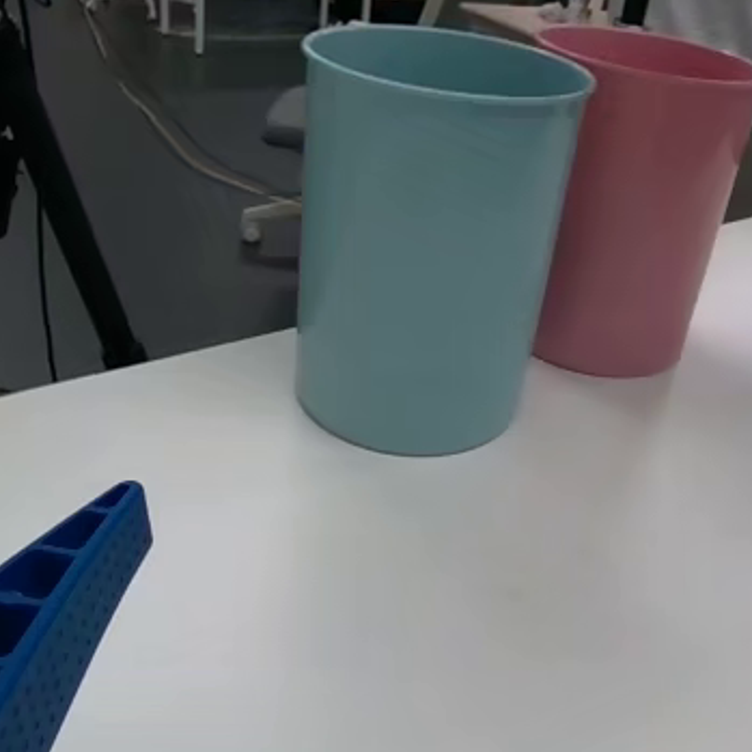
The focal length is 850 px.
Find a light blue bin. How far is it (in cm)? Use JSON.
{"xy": [432, 205], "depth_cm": 37.9}
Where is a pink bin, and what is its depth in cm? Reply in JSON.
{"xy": [658, 158], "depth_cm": 47.9}
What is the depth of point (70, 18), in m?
4.332
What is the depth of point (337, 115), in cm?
37.4
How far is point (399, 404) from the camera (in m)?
0.432
